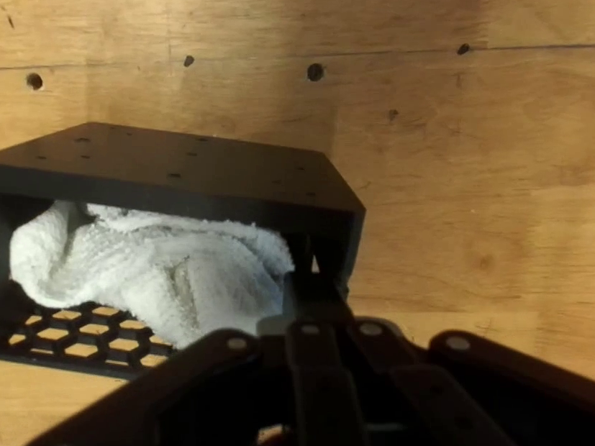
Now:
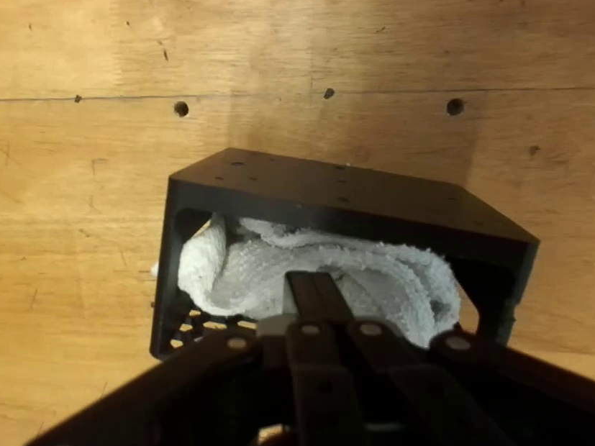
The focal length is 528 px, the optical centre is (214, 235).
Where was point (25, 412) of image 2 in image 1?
out of view
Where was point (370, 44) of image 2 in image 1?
[227, 7]
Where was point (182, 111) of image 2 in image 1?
[36, 84]
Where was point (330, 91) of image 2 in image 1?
[190, 59]
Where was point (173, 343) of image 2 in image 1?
[13, 339]
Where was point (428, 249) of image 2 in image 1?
[254, 225]
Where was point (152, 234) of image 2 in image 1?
hidden
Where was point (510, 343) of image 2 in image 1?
[382, 307]
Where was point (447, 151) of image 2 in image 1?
[311, 118]
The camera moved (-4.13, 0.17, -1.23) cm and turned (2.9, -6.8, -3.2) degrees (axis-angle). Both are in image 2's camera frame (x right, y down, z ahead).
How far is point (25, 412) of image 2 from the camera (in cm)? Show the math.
Match in image 1: out of view, so can't triangulate
Estimated depth ≈ 41.6 cm
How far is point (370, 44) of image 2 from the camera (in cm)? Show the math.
Match in image 1: (227, 7)
Lens distortion: small
Without the rotation = (227, 7) rotated by (-2.9, 6.8, 3.2) degrees = (301, 39)
Parallax in x = 301 − 370 = -69 px
Pixels from centre = 301 − 214 = 87 px
Depth = (focal length × move right − pixels from centre × move ahead) ÷ parallax = (528 × (-4.13) − 87 × (-1.23)) ÷ (-69) = (-2180.64 − (-107.01)) ÷ (-69) = -2073.63 ÷ (-69) = 30.1 cm
